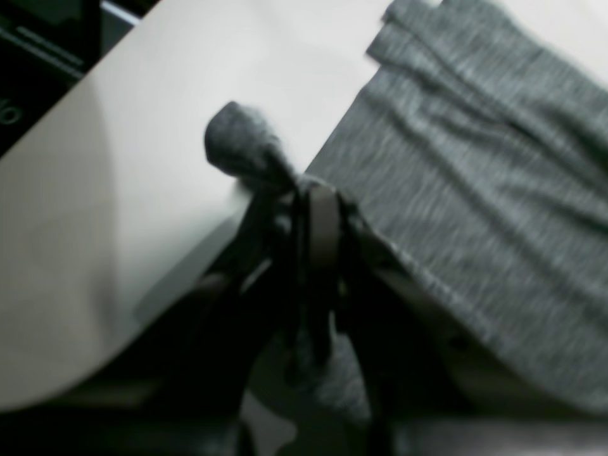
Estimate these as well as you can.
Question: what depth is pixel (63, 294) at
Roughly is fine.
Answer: Around 19 centimetres

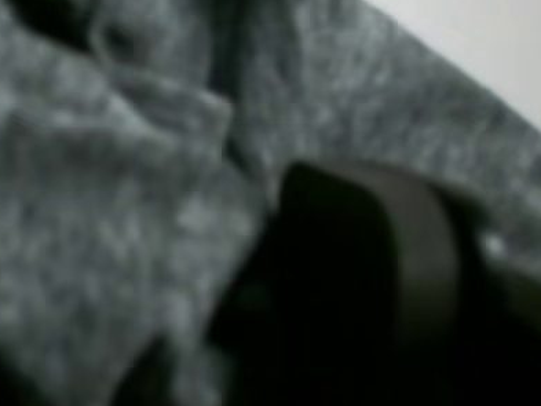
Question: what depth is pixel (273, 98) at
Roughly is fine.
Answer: Around 12 centimetres

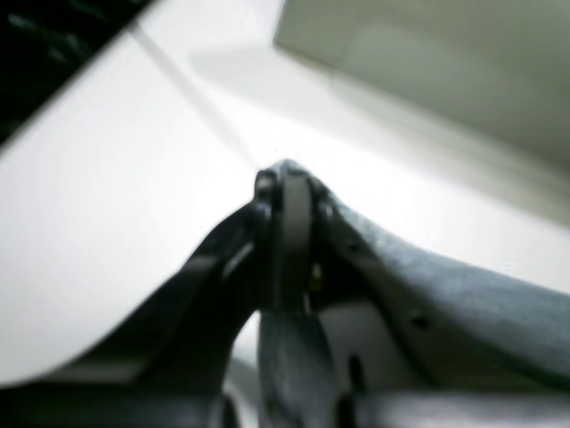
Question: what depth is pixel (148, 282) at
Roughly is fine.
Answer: Around 27 centimetres

